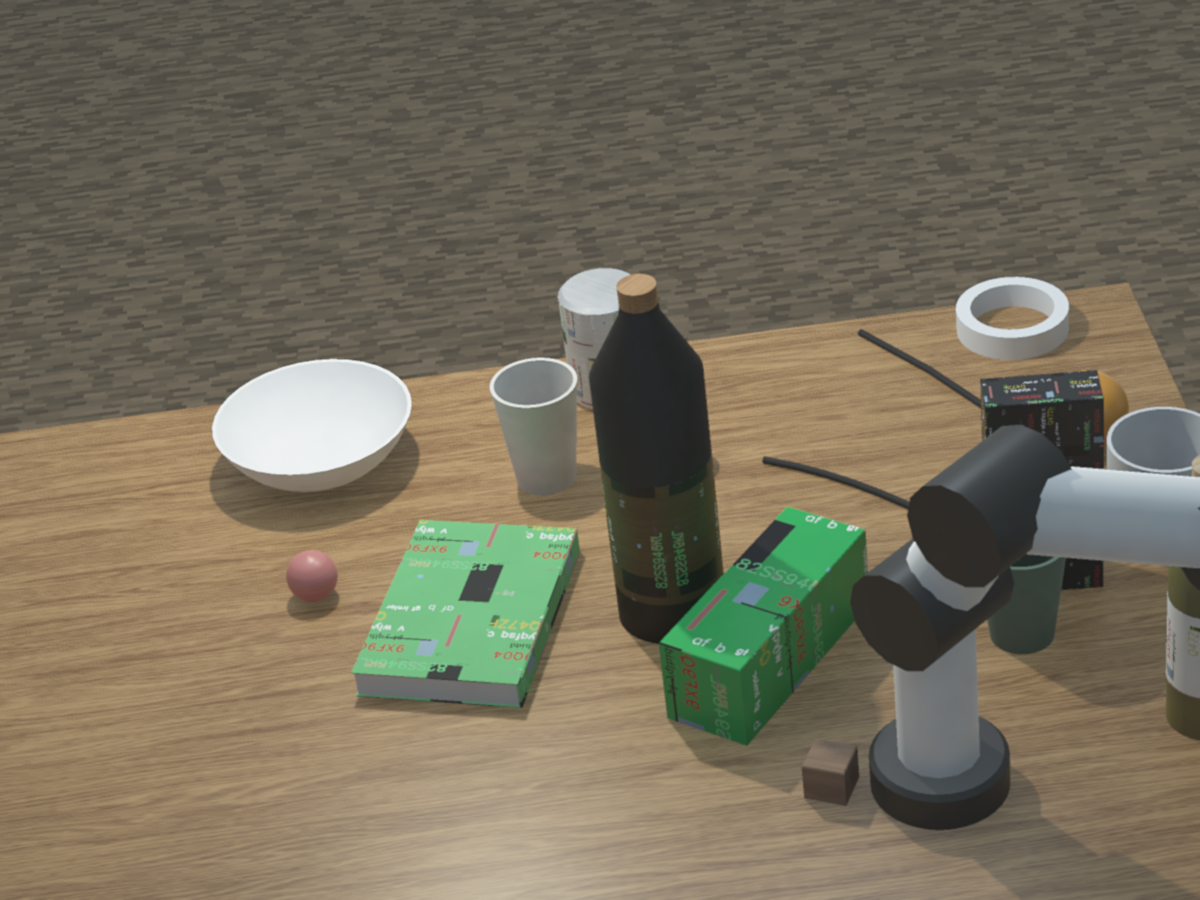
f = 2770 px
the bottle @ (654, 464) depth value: 2.10 m
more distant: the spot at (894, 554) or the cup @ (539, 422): the cup @ (539, 422)
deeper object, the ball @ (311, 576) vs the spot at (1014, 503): the ball @ (311, 576)
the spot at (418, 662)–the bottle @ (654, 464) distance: 0.25 m
